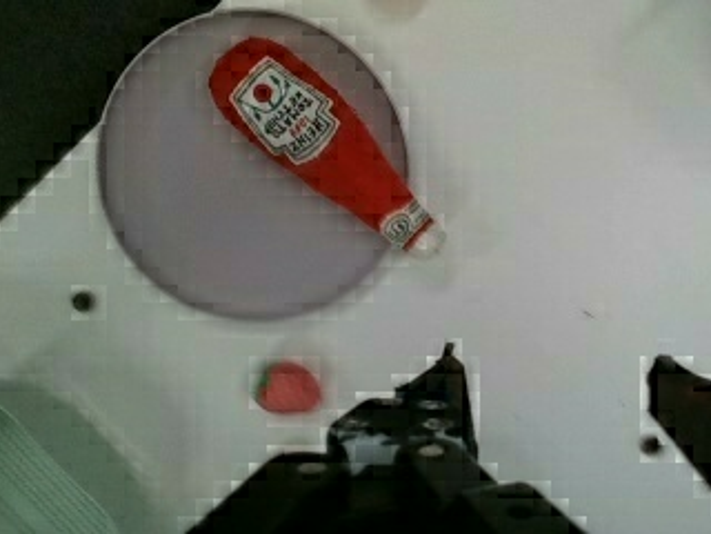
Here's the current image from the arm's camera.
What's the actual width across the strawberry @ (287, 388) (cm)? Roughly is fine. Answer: 5 centimetres
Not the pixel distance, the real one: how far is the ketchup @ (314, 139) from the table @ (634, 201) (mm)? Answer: 264 millimetres
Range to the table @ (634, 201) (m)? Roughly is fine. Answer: 0.57 metres
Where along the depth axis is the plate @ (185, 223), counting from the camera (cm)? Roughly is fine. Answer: 54 centimetres
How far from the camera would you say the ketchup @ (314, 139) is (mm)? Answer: 504 millimetres
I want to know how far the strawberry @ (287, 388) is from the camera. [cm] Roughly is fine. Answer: 54 centimetres
